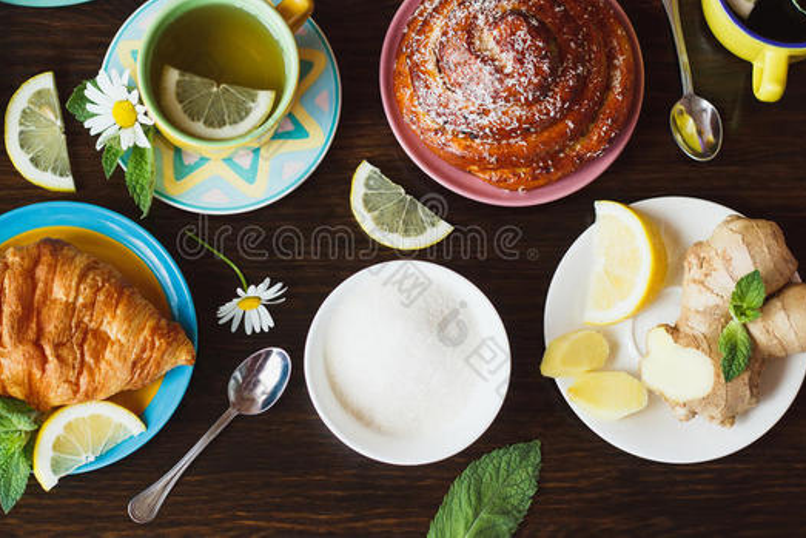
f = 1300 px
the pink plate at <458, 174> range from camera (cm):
79
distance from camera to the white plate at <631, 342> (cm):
80
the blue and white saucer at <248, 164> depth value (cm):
79
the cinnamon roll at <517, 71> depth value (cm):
73
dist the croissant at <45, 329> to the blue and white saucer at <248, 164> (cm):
16
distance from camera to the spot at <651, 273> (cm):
76
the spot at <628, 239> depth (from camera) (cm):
78
